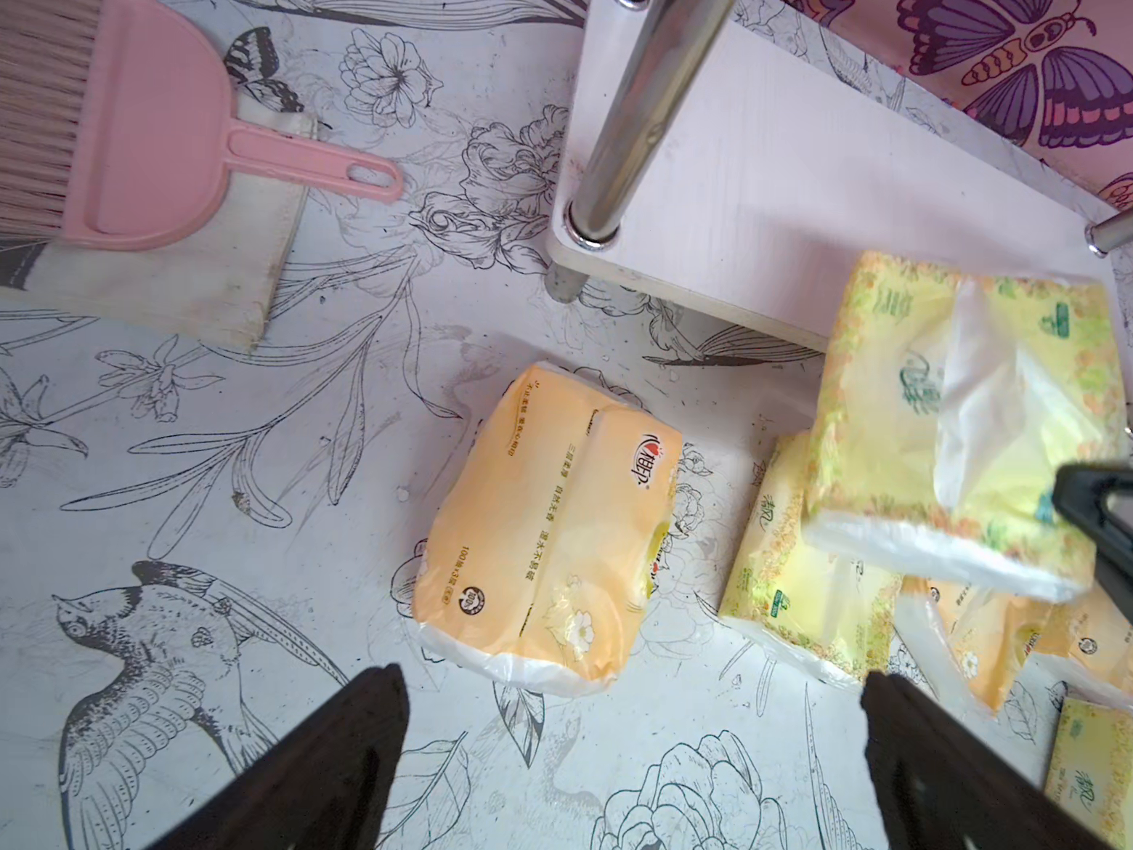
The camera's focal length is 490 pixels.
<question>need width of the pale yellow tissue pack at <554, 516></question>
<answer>10.1 centimeters</answer>
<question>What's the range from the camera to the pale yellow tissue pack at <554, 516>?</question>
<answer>23.0 centimeters</answer>
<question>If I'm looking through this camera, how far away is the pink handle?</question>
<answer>25.7 centimeters</answer>
